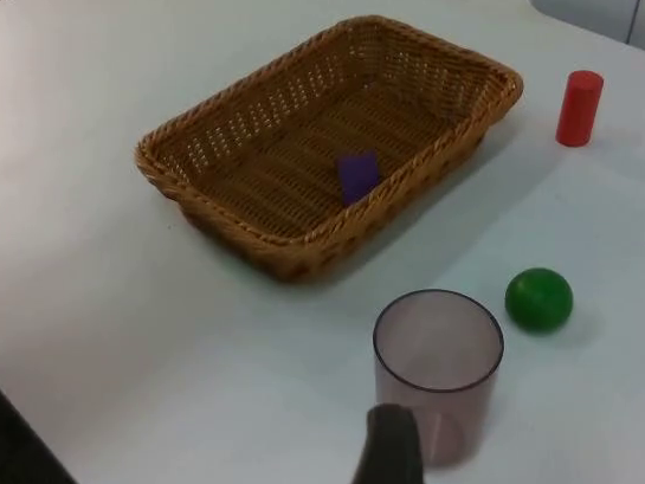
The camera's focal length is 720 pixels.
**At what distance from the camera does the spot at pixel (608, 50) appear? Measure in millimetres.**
771 mm

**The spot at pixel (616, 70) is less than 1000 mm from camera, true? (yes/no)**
yes

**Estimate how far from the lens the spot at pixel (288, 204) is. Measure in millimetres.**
603 mm

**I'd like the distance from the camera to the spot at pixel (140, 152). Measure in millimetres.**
574 mm

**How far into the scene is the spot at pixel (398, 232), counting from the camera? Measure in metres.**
0.579 m

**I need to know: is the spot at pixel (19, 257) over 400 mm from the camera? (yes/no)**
yes

